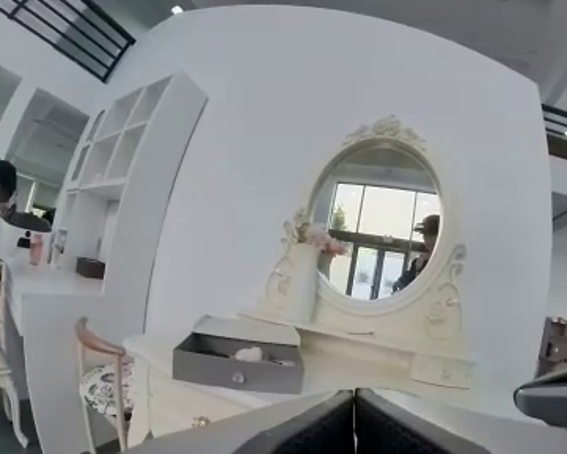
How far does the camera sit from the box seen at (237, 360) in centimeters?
38.2 centimeters from the camera.
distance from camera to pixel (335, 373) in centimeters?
It's roughly 49.8 centimeters from the lens.
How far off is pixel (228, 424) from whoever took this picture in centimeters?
7.0 centimeters from the camera.
